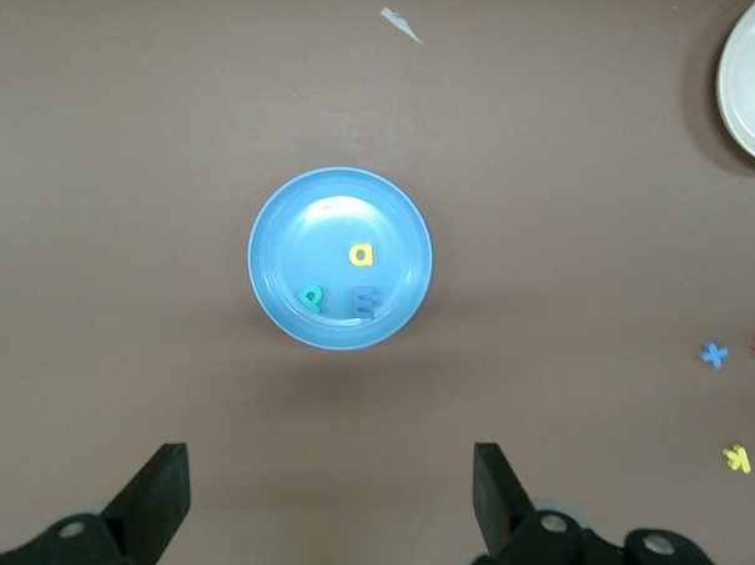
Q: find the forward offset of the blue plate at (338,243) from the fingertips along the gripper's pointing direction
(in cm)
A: 38.3cm.
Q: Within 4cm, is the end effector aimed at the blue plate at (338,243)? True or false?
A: False.
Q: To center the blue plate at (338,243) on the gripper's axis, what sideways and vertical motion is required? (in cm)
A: 1.8cm to the left, 5.9cm up.
